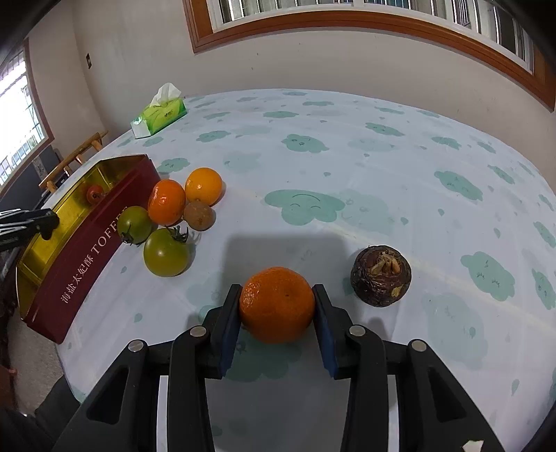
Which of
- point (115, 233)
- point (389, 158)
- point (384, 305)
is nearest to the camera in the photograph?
point (384, 305)

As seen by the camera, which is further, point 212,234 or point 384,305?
point 212,234

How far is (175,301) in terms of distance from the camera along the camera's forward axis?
0.134 meters

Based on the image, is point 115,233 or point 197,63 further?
point 197,63

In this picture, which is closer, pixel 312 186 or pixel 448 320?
pixel 448 320

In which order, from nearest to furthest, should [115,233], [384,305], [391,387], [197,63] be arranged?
1. [391,387]
2. [384,305]
3. [115,233]
4. [197,63]

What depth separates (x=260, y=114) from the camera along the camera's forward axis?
0.363 meters

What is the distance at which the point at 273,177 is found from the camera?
21.2cm

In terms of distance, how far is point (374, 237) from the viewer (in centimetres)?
14.9

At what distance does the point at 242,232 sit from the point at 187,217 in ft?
0.156

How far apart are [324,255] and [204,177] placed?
4.82 inches

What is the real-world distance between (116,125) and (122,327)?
2490mm

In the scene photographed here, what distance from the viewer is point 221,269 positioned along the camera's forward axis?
148mm

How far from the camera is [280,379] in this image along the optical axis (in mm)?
97

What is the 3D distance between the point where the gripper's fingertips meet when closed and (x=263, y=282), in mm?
35

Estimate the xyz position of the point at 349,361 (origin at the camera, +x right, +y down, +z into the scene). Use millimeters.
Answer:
(25, 44, 63)

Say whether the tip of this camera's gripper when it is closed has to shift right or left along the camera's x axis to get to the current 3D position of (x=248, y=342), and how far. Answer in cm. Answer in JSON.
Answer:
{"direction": "left", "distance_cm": 1.8}

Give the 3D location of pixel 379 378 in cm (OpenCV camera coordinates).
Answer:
(3.1, 4.3, 4.9)

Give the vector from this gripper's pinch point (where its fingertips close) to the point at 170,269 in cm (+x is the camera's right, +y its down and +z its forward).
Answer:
(-7.6, -1.3, 0.6)

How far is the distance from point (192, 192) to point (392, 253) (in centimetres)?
16.3

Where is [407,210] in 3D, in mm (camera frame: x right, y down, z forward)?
(114, -23, 162)

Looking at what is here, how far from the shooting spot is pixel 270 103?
41.1cm

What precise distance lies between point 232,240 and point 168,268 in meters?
0.055

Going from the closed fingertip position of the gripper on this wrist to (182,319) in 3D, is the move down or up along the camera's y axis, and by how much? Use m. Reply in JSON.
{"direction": "down", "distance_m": 0.018}

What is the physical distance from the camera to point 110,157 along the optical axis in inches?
15.82

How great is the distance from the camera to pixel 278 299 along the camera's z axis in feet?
0.306
